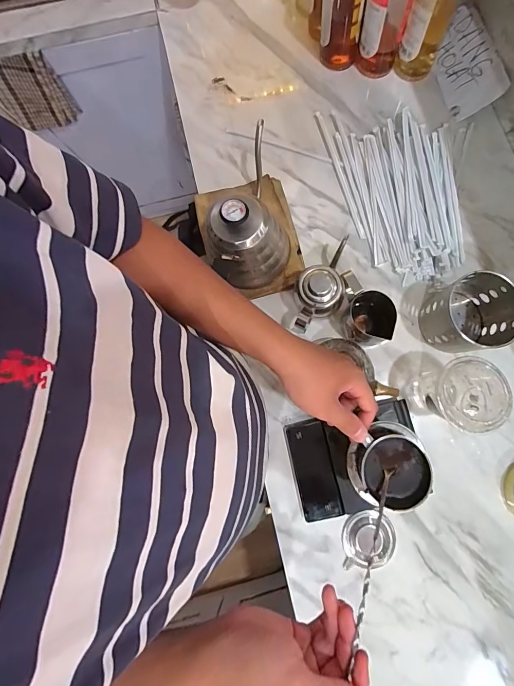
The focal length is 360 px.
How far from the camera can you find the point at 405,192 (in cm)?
54.9

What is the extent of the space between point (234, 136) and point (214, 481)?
579 millimetres

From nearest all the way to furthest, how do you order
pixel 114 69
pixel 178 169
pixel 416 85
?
pixel 416 85
pixel 114 69
pixel 178 169

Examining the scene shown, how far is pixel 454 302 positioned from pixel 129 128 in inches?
37.72

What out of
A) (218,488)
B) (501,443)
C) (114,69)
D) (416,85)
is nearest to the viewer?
(218,488)

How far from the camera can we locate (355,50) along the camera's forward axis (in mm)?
580

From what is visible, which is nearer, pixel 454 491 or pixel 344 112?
pixel 454 491

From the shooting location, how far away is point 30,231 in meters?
0.21

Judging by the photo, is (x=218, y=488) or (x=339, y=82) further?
(x=339, y=82)

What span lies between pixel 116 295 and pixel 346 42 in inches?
25.95

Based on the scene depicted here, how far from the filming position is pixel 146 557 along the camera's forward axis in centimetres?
26.1

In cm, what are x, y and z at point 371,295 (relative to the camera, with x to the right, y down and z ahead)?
(18.4, -7.8, 54.6)

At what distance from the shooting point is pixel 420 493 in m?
0.39

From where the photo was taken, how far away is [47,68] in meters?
0.76

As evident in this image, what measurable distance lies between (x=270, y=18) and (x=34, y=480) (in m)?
0.85

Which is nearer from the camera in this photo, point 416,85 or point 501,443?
point 501,443

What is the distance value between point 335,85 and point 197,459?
68.2cm

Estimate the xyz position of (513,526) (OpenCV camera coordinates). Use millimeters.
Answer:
(372, 258, 520)

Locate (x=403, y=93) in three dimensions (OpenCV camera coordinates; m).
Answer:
(0.274, -0.468, 0.586)

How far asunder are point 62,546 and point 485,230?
667 millimetres

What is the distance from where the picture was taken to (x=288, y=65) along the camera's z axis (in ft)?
2.06

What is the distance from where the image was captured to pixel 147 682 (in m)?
0.34

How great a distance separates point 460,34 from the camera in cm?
53.6
